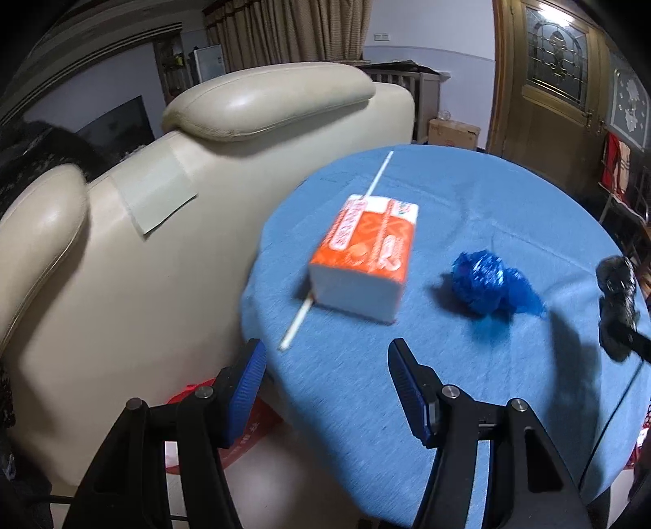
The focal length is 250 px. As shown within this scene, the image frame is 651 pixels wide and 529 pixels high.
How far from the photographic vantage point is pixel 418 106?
1.556 metres

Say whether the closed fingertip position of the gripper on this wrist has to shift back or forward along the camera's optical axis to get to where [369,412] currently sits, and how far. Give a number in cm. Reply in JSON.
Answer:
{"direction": "forward", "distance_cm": 6.6}

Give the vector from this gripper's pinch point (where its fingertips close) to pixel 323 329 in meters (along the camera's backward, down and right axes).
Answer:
(-0.128, 0.018, -0.001)

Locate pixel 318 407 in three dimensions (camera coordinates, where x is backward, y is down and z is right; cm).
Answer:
(-20.5, 11.5, -0.6)

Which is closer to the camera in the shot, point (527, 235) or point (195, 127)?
point (195, 127)

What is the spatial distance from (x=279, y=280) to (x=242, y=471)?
73.6 cm

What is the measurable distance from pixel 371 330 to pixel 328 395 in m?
0.081

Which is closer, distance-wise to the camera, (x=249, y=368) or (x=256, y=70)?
(x=249, y=368)

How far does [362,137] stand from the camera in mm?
594

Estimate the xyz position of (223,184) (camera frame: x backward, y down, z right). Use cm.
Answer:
(-36.3, -15.4, -16.6)

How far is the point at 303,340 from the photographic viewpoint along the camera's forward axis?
25.1cm

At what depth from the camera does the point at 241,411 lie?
0.076 m

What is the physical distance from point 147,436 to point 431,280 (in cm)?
30.6

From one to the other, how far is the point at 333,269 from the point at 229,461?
0.752m

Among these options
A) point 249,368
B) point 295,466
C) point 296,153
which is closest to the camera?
point 249,368

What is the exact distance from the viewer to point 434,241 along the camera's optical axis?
0.332m

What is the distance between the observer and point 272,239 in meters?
0.371

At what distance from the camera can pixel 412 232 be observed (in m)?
0.243

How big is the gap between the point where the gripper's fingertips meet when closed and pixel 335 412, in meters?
0.109

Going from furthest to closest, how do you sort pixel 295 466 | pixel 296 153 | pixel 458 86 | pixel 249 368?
pixel 458 86 → pixel 295 466 → pixel 296 153 → pixel 249 368

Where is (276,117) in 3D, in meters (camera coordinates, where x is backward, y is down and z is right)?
(-0.353, -0.273, -0.081)

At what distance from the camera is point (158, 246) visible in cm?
31.4

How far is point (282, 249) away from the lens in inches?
13.87

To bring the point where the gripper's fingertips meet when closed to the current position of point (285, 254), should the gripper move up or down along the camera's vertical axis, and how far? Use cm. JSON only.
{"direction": "up", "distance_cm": 7.0}

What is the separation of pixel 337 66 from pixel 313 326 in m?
0.586

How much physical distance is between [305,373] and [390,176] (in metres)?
0.419
